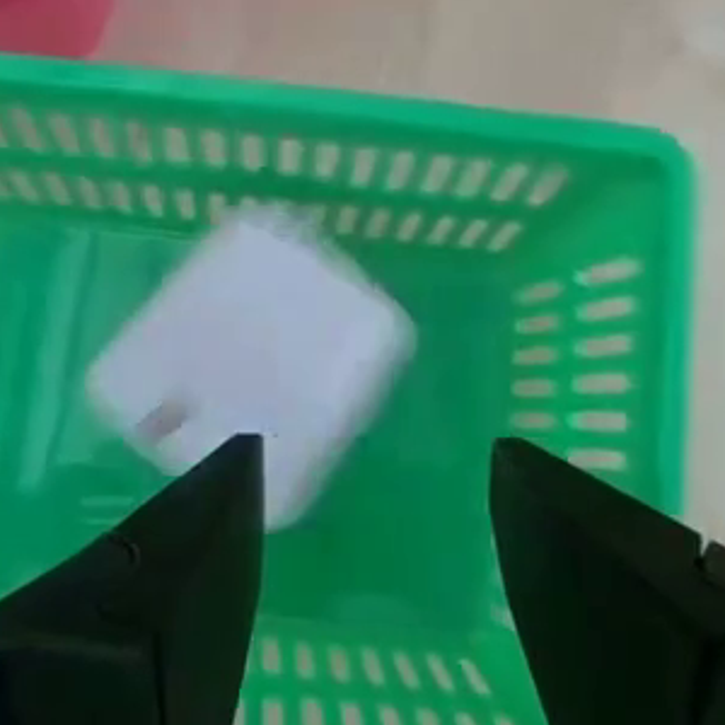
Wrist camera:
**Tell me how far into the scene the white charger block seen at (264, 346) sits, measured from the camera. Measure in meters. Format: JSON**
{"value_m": 0.148}

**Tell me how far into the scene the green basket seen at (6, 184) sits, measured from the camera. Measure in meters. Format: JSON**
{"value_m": 0.164}

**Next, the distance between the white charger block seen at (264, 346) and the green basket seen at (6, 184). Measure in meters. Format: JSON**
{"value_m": 0.066}

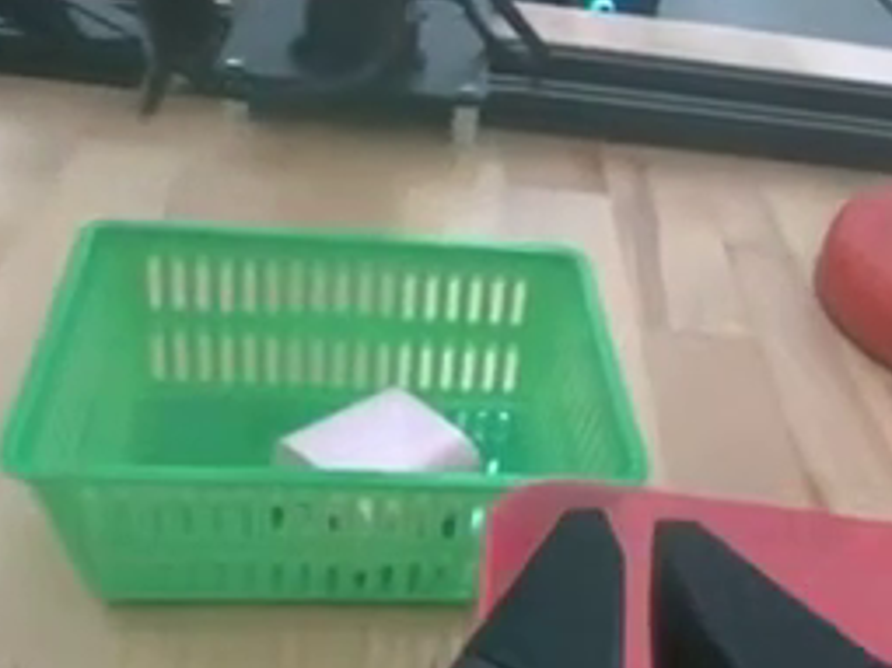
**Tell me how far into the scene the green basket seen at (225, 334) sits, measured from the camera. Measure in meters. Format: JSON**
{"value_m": 0.360}

